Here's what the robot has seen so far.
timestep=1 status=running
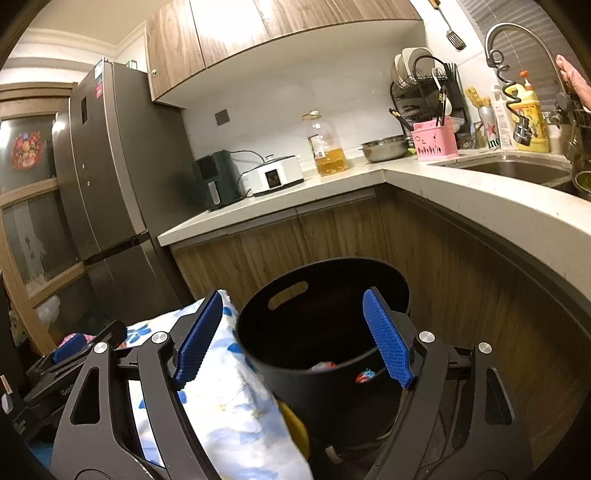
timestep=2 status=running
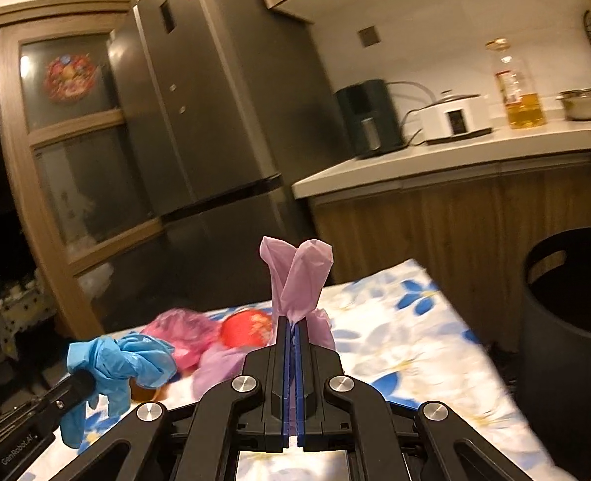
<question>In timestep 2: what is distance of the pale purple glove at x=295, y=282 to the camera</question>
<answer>The pale purple glove at x=295, y=282 is at a depth of 4.8 inches.</answer>
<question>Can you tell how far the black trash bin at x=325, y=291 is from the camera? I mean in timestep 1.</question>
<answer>The depth of the black trash bin at x=325, y=291 is 15.0 inches.</answer>
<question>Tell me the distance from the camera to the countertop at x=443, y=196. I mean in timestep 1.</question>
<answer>The z-distance from the camera to the countertop at x=443, y=196 is 12.3 inches.</answer>
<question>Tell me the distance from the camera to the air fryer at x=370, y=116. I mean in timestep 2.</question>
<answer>Seen from the camera, the air fryer at x=370, y=116 lies at a depth of 42.1 inches.</answer>
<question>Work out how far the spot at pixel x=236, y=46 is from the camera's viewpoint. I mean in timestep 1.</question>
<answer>From the lens, the spot at pixel x=236, y=46 is about 30.5 inches away.</answer>
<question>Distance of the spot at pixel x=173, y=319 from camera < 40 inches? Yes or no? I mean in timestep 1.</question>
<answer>yes</answer>
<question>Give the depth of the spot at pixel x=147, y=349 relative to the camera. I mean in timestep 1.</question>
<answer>The distance from the camera to the spot at pixel x=147, y=349 is 2.5 inches.</answer>
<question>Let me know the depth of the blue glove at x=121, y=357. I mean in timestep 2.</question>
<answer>Measured from the camera, the blue glove at x=121, y=357 is 6.6 inches away.</answer>
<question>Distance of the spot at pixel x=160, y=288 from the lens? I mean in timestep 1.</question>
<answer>The distance from the camera to the spot at pixel x=160, y=288 comes out to 33.2 inches.</answer>
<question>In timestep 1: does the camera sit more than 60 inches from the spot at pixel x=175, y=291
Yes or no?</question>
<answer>no</answer>
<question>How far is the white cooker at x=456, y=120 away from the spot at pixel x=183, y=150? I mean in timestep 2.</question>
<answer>As the crow flies, the white cooker at x=456, y=120 to the spot at pixel x=183, y=150 is 37.9 inches.</answer>
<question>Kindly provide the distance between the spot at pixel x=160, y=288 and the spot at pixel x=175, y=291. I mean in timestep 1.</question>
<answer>A straight line from the spot at pixel x=160, y=288 to the spot at pixel x=175, y=291 would be 3.6 inches long.</answer>
